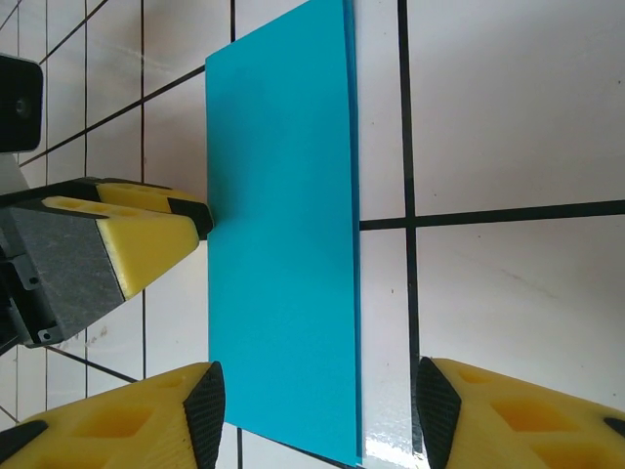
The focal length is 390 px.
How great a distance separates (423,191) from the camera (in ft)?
0.46

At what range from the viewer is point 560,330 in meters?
0.11

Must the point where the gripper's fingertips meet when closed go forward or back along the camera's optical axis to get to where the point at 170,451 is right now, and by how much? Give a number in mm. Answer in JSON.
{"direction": "back", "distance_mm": 29}

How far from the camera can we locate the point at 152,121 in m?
0.26

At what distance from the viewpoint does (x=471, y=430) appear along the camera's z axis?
6.4 centimetres

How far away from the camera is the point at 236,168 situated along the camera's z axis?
205 mm

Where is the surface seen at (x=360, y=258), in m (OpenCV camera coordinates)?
(0.020, 0.008, 0.158)

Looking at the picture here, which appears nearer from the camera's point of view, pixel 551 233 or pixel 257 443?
pixel 551 233

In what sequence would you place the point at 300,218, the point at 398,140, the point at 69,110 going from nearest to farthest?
the point at 398,140 → the point at 300,218 → the point at 69,110

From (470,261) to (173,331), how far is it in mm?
189

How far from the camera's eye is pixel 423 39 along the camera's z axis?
0.465ft

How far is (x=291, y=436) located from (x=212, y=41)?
0.22m

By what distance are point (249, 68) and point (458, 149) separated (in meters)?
0.12

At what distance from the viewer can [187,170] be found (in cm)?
23.7

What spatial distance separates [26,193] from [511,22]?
21.1cm

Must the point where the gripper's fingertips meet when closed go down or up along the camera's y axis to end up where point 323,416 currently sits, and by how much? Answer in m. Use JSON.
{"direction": "down", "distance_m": 0.044}

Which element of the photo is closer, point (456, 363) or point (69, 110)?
point (456, 363)

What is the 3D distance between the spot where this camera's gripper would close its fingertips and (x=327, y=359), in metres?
0.08

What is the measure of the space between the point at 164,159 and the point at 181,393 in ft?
0.69

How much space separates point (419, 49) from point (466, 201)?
0.06 meters

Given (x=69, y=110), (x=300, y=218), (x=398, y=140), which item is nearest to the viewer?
(x=398, y=140)

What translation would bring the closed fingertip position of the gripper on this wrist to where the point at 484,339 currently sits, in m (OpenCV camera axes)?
(0.055, -0.001, 0.034)

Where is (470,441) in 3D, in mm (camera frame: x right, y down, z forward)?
(27, 34, 64)

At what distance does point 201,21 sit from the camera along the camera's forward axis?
229mm

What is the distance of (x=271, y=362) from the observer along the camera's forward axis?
0.19m

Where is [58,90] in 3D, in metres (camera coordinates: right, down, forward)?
(-0.252, -0.147, 0.379)

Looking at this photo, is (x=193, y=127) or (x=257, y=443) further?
(x=193, y=127)
